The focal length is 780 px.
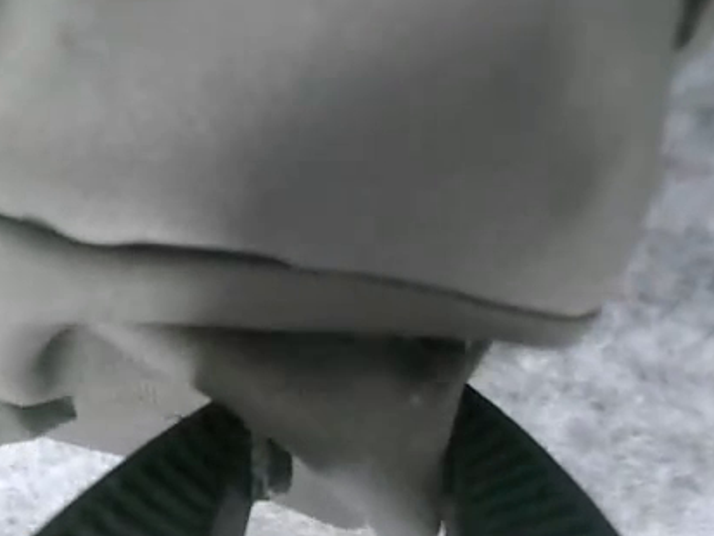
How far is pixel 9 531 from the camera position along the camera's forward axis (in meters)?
0.20

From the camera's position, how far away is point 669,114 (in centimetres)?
9.4

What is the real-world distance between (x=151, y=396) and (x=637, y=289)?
82 mm

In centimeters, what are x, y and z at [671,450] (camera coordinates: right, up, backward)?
(5.7, -3.3, -14.2)

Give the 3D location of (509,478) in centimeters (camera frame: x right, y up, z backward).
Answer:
(2.0, -2.8, -10.5)

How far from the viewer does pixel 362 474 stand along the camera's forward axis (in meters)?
0.11

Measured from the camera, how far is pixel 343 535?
18.0 cm

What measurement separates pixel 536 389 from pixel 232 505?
2.27 inches

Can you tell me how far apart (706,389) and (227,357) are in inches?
3.09

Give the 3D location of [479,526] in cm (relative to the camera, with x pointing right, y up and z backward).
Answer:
(1.5, -3.2, -9.7)

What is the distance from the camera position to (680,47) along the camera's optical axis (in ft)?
0.28

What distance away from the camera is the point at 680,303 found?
0.12m

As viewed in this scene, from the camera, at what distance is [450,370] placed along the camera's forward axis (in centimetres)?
11.7

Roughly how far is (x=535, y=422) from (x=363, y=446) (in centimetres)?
4.3

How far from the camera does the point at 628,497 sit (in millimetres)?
154

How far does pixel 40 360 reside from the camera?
0.12 m
